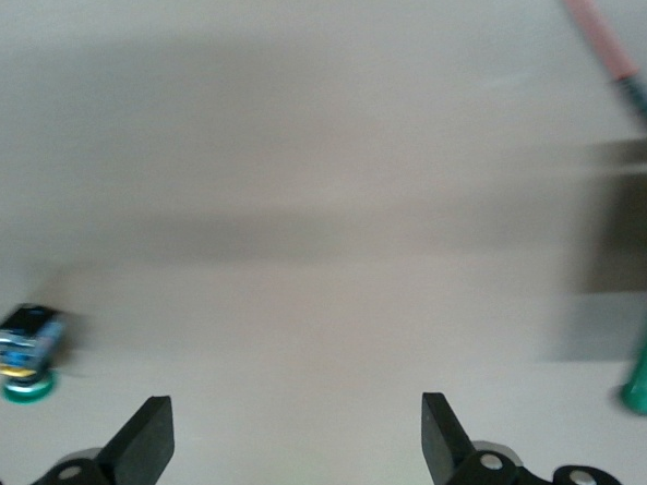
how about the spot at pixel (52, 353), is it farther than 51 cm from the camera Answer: Nope
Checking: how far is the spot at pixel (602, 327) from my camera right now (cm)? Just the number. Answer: 32.7
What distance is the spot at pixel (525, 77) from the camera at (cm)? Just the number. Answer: 24.0
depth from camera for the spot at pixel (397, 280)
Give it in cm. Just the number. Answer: 31.3
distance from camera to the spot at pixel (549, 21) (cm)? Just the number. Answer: 22.5
